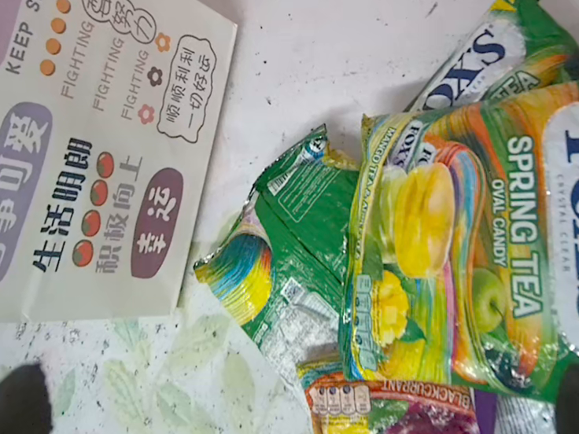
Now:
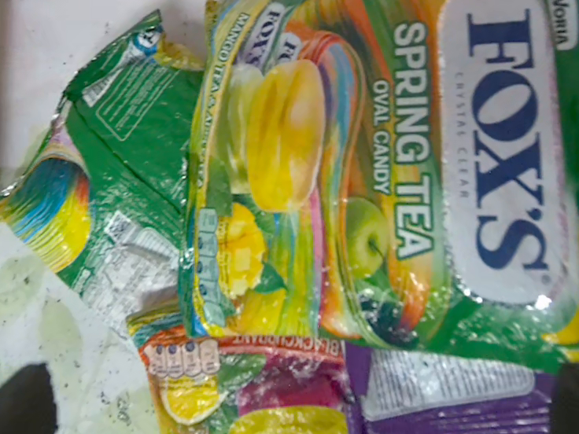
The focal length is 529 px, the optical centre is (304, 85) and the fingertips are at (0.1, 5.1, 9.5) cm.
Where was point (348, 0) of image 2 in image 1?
[471, 118]
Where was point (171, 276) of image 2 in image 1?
[330, 333]
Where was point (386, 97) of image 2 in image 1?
[502, 192]
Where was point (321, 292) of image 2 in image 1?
[453, 342]
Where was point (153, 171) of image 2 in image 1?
[319, 247]
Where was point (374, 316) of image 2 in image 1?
[496, 364]
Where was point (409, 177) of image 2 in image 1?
[521, 254]
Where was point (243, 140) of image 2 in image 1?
[391, 222]
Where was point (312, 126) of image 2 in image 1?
[445, 212]
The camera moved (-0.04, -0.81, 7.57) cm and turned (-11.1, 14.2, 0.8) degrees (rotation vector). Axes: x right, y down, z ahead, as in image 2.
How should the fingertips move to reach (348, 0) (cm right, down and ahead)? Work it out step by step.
In image 1: (471, 118)
Lens distortion: small, but non-square pixels can throw off triangulation
Depth by eye ≈ 19.4 cm
Right of the camera ≈ 1.6 cm
Down from the camera ≈ -2.9 cm
From the fingertips = (right, down, depth) - fingertips = (1.6, -2.9, 19.4) - (0.1, 5.1, 9.5) = (1.5, -8.0, 9.9) cm
Would the fingertips close on that exact spot? no
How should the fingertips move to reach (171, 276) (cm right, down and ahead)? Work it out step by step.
In image 1: (330, 333)
Lens distortion: small, but non-square pixels can throw off triangulation
Depth by eye ≈ 24.1 cm
Right of the camera ≈ -6.1 cm
Down from the camera ≈ 8.1 cm
From the fingertips = (right, down, depth) - fingertips = (-6.1, 8.1, 24.1) - (0.1, 5.1, 9.5) = (-6.2, 3.0, 14.6) cm
Would the fingertips close on that exact spot? no
